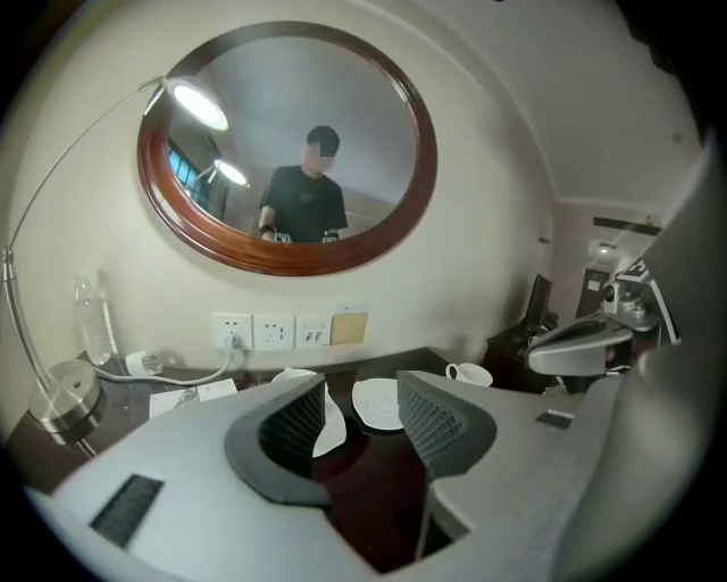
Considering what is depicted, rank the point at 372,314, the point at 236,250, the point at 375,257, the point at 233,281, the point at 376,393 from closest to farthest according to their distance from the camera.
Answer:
the point at 236,250
the point at 233,281
the point at 376,393
the point at 375,257
the point at 372,314

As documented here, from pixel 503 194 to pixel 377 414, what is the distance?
119.5 cm

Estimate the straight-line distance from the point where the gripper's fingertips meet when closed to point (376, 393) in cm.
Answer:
30.6

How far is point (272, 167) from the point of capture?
0.29m

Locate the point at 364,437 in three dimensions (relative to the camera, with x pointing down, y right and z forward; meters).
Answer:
(0.262, 0.009, 0.247)

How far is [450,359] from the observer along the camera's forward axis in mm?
771

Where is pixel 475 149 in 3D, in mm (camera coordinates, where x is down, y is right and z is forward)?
(-624, 523, 555)

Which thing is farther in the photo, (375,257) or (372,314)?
(372,314)

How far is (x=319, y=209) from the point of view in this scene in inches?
13.84

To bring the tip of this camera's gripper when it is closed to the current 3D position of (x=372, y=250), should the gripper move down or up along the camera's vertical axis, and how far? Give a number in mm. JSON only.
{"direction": "up", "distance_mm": 147}

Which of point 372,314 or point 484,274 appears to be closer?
point 372,314

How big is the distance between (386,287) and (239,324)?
15.27 inches

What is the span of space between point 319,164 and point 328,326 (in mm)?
388

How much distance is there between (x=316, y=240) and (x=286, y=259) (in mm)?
76

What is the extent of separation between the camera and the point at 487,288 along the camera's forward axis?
803mm

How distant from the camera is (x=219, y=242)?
26.7cm

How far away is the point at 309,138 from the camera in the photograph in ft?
0.99

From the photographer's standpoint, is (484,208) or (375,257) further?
(484,208)

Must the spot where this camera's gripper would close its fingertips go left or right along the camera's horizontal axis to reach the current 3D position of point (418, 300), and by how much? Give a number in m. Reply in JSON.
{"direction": "right", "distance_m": 0.194}

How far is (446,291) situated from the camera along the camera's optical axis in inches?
24.59

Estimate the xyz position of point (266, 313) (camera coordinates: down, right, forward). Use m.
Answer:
(0.056, -0.208, 0.357)

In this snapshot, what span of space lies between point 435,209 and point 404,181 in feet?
0.51

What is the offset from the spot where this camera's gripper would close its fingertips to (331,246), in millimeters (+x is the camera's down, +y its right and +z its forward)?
(-148, -69, 263)

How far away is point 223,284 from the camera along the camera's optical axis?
305mm

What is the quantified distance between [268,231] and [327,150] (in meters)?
0.23

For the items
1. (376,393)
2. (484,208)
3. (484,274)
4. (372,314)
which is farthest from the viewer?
(484,274)

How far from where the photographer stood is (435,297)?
1.966 feet
